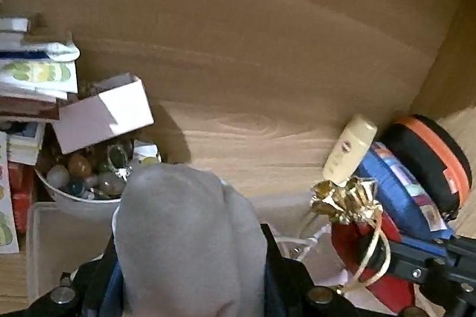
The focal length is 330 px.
### With the gripper camera view in mind, would the white box @ (100, 117) be wider than 0.014 m? Reply YES or NO.
YES

### Which lateral direction should the white box @ (100, 117) be displaced in so that it is horizontally centred in the frame, the camera remaining stationary?
Right

